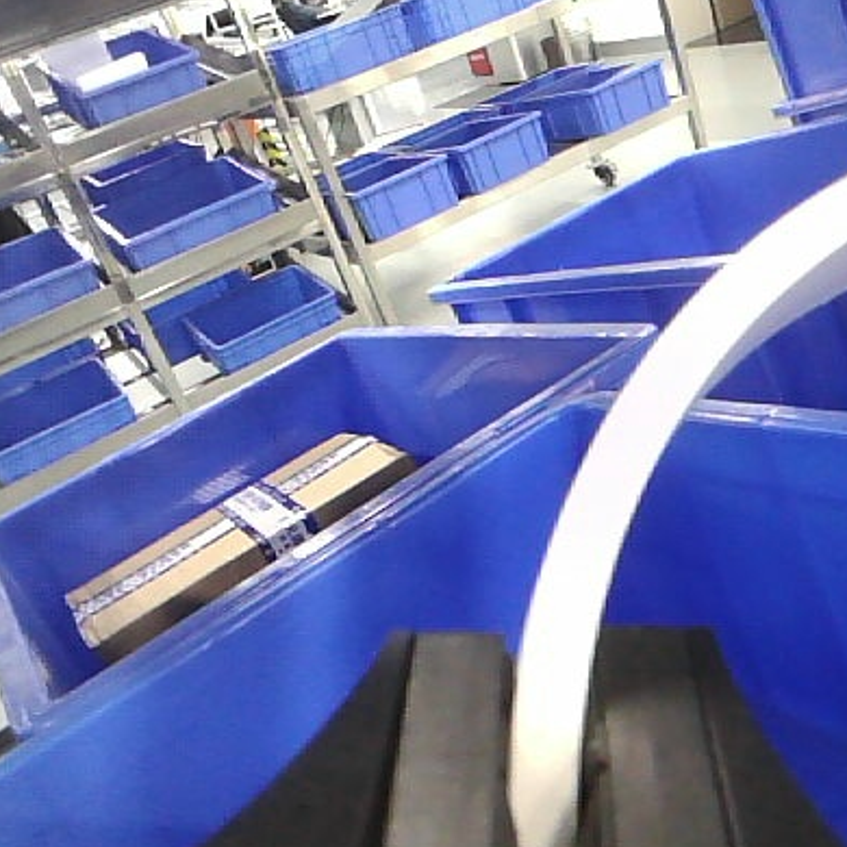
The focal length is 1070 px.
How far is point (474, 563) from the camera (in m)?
0.500
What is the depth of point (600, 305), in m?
0.775
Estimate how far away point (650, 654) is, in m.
0.104
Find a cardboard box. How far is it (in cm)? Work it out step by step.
Location: (194, 563)
Edges: (80, 634), (387, 445)
Span in pixels = √((387 − 80)² + (634 − 445)²) = 361 px
Actual span ≈ 25.4 cm
Depth = focal length × actual span ÷ span in pixels = 1070 × 25.4 ÷ 361 = 75.3 cm
